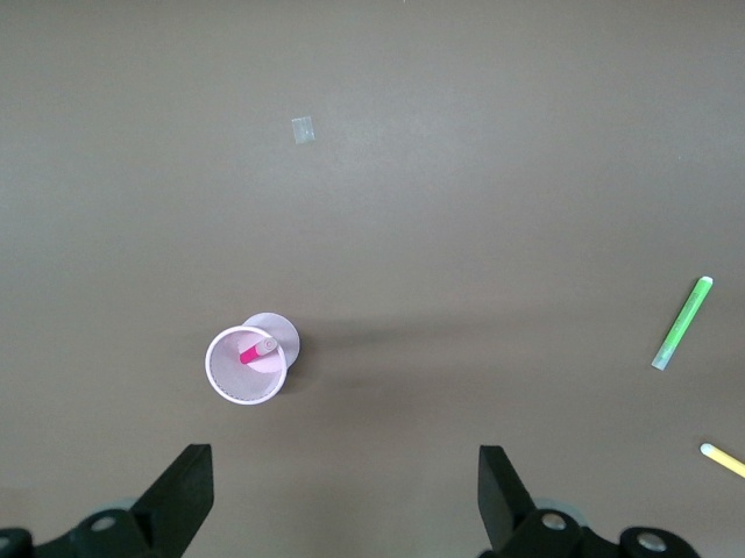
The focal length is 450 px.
> The pink marker at (x=264, y=345): left or right of the hand?
Confirmed: left.
> How far ahead, along the approach direction, is the pink marker at (x=264, y=345) from the gripper fingers?
It's 312 millimeters.
